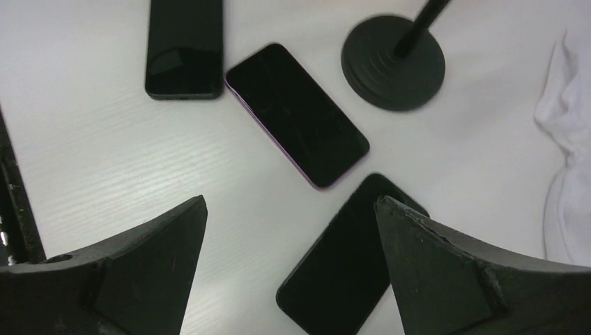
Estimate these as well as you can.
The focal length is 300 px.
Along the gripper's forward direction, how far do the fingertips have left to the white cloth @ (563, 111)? ~17.2 cm
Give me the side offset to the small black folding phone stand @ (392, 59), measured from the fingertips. Right 10.1 cm
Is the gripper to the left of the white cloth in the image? Yes
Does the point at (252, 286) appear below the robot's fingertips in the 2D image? Yes
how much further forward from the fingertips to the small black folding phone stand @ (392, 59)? ~19.6 cm
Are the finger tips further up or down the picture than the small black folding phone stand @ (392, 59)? Down
